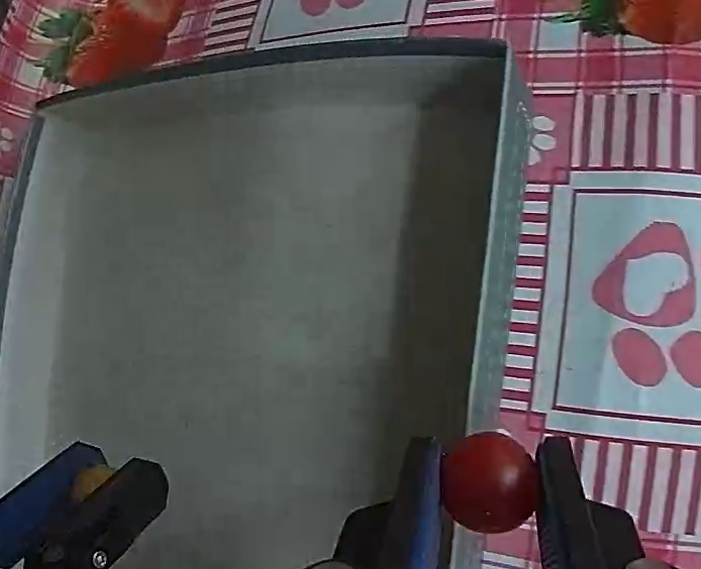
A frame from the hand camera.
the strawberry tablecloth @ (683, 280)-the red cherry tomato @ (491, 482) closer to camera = The red cherry tomato.
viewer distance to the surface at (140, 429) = 227 mm.
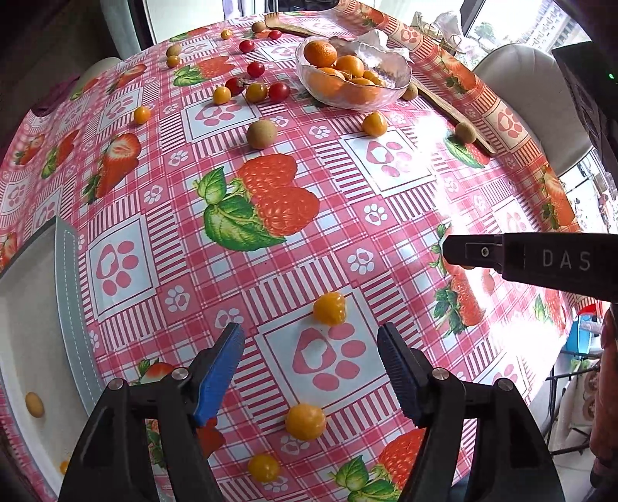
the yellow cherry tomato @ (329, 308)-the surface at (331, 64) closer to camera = The yellow cherry tomato @ (329, 308).
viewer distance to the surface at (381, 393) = 141 mm.
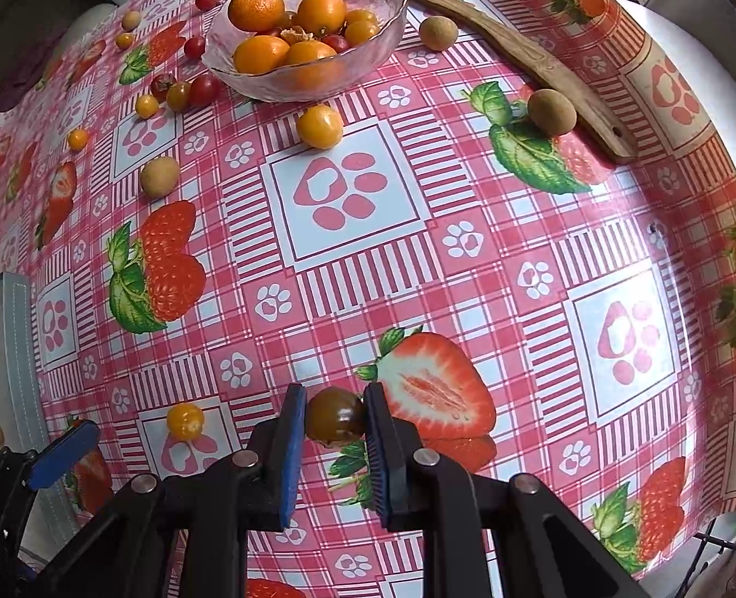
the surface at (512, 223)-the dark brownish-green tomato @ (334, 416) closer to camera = The dark brownish-green tomato @ (334, 416).
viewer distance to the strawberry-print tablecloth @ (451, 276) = 154 mm.
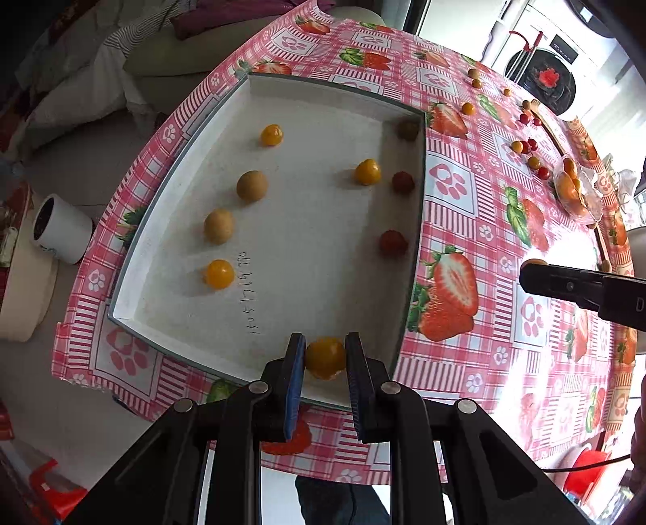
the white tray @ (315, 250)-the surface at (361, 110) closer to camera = The white tray @ (315, 250).
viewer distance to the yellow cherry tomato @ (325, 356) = 111 mm.
